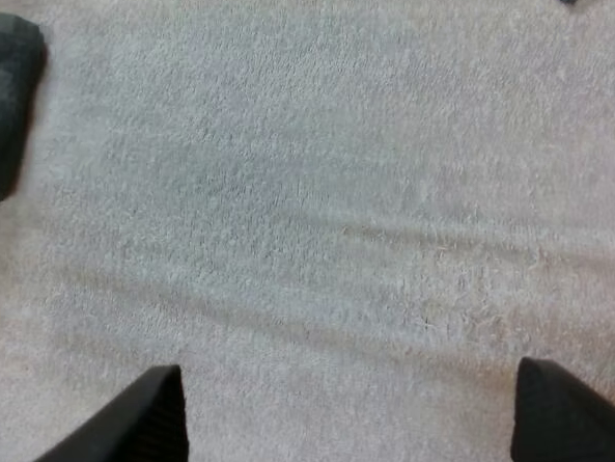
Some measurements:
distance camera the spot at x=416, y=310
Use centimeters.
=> 37.5 cm
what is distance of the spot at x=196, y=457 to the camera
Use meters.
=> 0.395 m
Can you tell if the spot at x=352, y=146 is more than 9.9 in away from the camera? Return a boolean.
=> true
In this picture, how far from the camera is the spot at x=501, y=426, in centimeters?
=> 34.7 cm
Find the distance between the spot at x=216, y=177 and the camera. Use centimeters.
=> 43.7 cm
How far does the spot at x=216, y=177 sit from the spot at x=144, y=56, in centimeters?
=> 11.8 cm
